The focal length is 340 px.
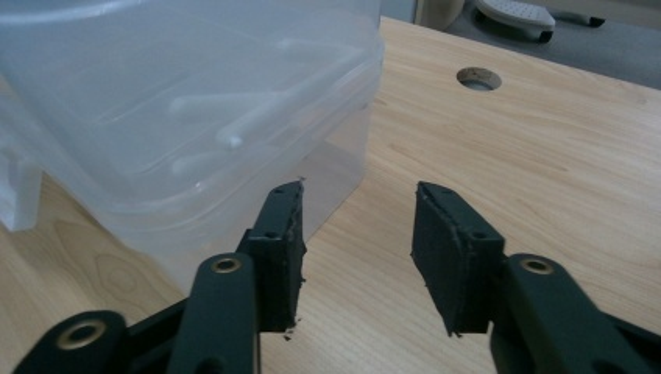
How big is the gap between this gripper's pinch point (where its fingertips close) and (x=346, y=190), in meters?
0.160

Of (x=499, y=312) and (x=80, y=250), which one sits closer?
(x=499, y=312)

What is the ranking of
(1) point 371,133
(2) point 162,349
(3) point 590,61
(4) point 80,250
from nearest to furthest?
1. (2) point 162,349
2. (4) point 80,250
3. (1) point 371,133
4. (3) point 590,61

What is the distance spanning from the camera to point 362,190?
0.927 feet

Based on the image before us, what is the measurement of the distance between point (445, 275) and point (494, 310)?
0.013 metres

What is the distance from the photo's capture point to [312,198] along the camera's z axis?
0.754 feet

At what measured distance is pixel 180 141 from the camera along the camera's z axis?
0.461ft

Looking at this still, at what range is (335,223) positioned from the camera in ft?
0.856

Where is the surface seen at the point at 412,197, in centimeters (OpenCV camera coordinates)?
(6.7, 0.9, 27.7)

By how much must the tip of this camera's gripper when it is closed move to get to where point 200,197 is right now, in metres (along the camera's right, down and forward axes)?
(-0.063, -0.002, 0.029)

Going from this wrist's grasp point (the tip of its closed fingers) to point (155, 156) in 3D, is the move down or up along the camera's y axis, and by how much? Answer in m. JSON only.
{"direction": "up", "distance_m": 0.019}

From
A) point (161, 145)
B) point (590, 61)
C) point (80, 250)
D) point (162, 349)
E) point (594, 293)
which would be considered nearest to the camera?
point (162, 349)

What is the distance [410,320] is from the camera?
0.695 ft

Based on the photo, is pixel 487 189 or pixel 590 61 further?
pixel 590 61

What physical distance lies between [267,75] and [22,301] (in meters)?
0.226

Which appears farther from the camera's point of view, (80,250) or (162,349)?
(80,250)

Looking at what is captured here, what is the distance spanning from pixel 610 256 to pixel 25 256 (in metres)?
0.422

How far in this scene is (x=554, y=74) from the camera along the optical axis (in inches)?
15.42

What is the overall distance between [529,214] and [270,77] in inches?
8.74

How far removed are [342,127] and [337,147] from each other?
1.4cm

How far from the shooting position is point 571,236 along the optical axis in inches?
9.83

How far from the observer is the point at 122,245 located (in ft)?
0.826

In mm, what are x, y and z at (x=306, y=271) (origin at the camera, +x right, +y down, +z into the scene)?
(-16, 59, 235)

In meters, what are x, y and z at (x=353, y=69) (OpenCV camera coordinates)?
(0.013, -0.067, 0.193)

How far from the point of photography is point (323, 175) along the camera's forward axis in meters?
0.230

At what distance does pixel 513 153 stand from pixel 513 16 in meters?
1.653

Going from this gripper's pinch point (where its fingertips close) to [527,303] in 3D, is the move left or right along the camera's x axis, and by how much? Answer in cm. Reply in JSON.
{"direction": "right", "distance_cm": 2.6}
